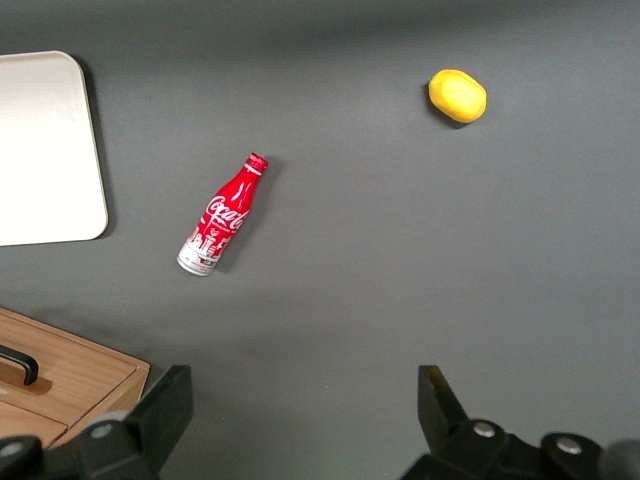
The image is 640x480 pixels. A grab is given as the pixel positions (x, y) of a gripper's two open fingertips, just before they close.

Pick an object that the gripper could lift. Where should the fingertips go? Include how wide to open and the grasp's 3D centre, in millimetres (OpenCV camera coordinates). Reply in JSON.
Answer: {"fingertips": [[205, 200], [247, 229]], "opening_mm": 74, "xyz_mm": [-141, -37, 556]}

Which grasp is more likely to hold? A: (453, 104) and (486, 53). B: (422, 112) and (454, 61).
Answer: B

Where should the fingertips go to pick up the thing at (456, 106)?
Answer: [[439, 121], [471, 73]]

